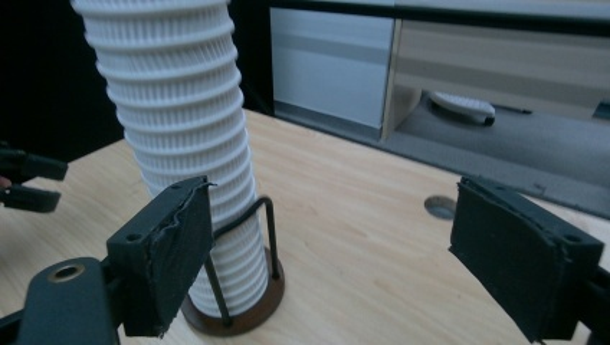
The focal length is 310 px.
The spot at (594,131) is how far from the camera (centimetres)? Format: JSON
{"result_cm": 177.1}
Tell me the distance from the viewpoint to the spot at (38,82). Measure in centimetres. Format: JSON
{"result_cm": 108.0}
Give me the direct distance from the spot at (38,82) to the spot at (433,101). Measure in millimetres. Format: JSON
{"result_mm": 2082}
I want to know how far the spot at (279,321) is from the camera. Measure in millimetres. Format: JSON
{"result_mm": 296}
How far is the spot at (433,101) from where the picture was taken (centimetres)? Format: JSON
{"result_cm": 210.9}
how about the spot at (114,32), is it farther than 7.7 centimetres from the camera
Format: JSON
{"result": true}
